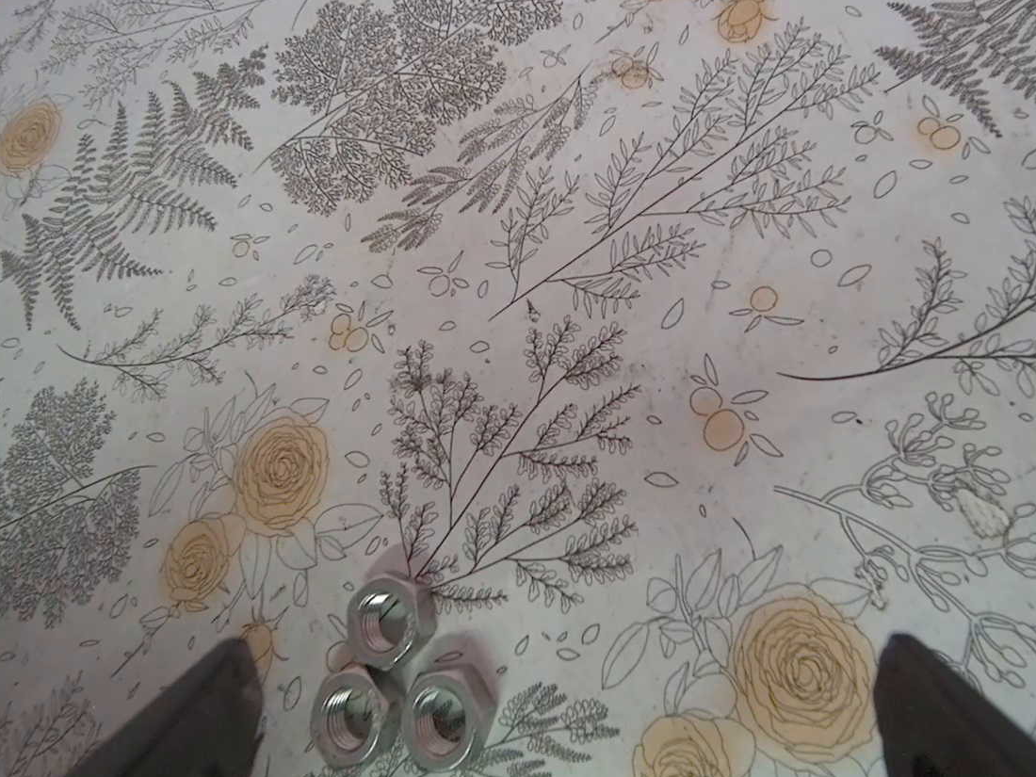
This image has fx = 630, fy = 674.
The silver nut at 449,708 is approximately three centimetres in width.
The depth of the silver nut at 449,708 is nineteen centimetres.
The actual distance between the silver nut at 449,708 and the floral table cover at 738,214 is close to eighteen centimetres.
